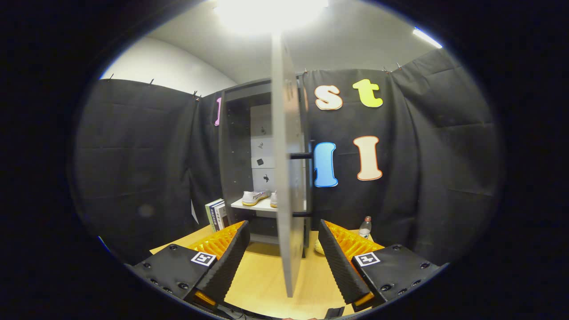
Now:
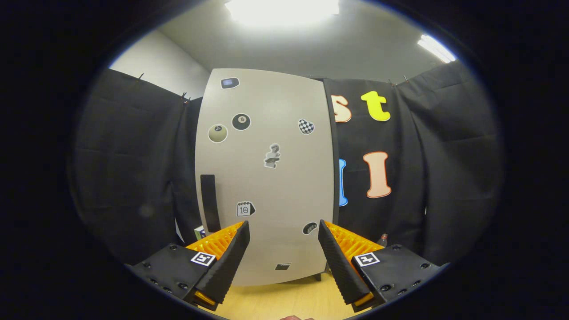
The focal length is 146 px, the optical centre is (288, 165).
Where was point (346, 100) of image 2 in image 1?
[338, 89]
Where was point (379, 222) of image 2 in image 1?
[370, 206]
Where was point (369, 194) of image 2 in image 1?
[359, 176]
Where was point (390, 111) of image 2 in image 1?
[383, 97]
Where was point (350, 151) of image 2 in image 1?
[340, 135]
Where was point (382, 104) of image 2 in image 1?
[374, 91]
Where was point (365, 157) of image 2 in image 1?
[355, 141]
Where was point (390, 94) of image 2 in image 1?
[384, 81]
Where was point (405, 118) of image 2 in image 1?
[399, 103]
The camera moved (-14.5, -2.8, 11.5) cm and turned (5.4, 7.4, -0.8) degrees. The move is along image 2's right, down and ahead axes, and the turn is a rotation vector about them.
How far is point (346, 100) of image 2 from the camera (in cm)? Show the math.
Same point in image 1: (338, 89)
Lens distortion: too large to triangulate
Estimated depth: about 82.1 cm
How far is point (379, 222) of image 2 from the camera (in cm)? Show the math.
Same point in image 1: (370, 206)
Lens distortion: too large to triangulate
Estimated depth: about 71.2 cm
